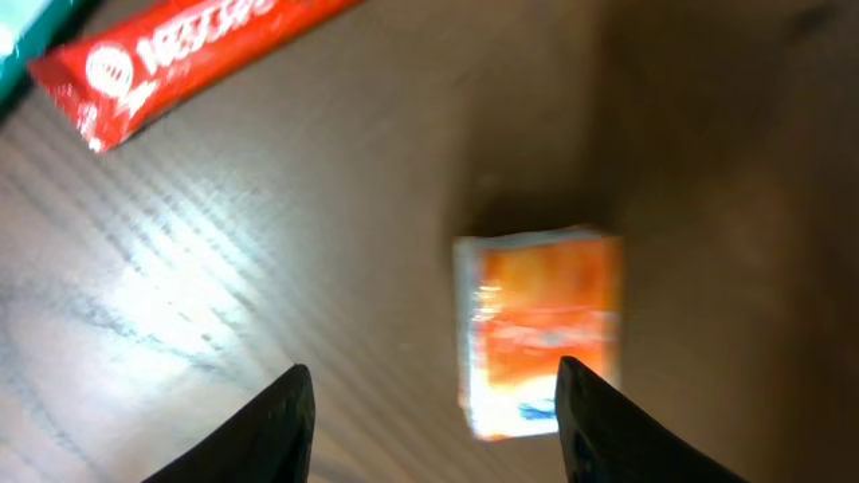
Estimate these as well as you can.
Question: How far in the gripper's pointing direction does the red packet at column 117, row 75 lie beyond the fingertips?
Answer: 80 mm or so.

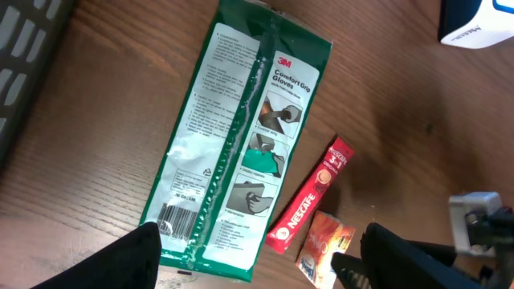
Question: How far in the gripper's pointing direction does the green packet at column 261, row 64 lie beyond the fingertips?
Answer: 220 mm or so.

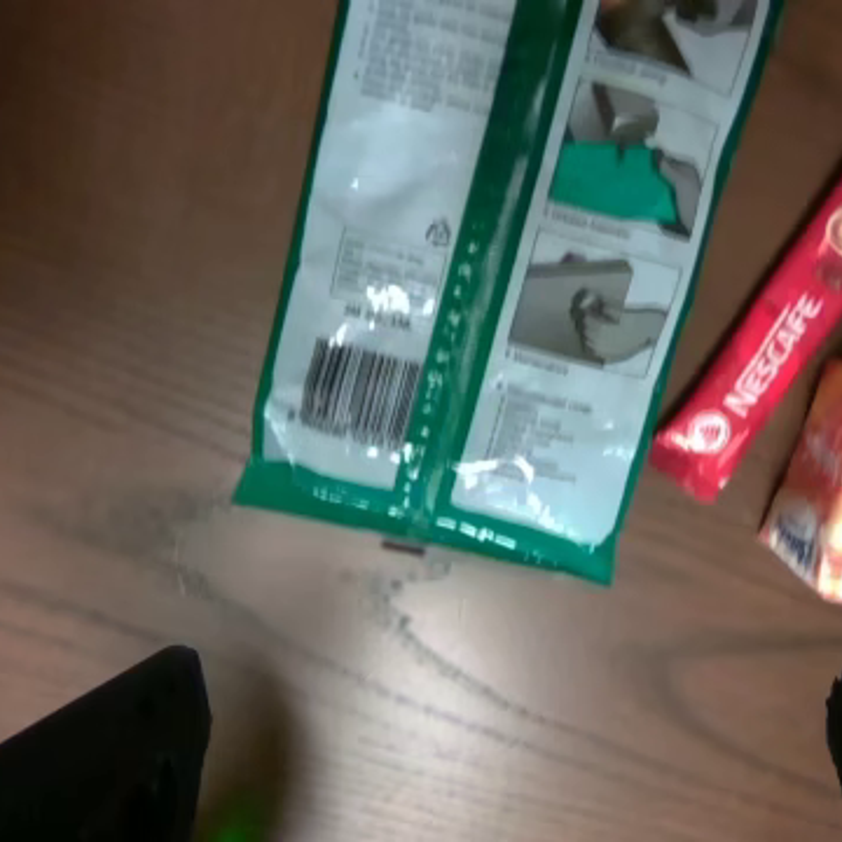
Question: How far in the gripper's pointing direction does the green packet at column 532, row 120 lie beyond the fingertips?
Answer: 184 mm or so.

